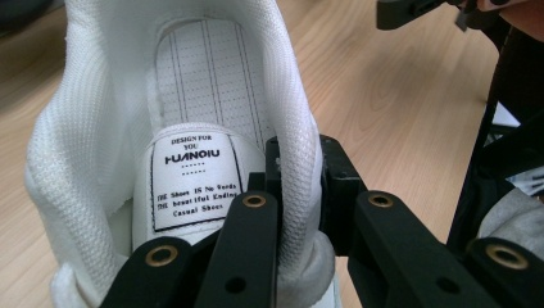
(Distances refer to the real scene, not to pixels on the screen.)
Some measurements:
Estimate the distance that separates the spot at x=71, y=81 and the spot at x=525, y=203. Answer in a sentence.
I'd say 0.398 m.
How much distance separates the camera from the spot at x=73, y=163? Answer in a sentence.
The camera is 0.084 m from the spot at x=73, y=163.
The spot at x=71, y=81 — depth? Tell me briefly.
Estimated at 0.092 m.
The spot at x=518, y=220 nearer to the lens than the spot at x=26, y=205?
no
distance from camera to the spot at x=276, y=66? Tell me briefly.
Close to 0.092 m.
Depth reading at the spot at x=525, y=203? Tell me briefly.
Around 0.293 m.
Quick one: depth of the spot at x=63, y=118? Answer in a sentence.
It's about 0.086 m away.
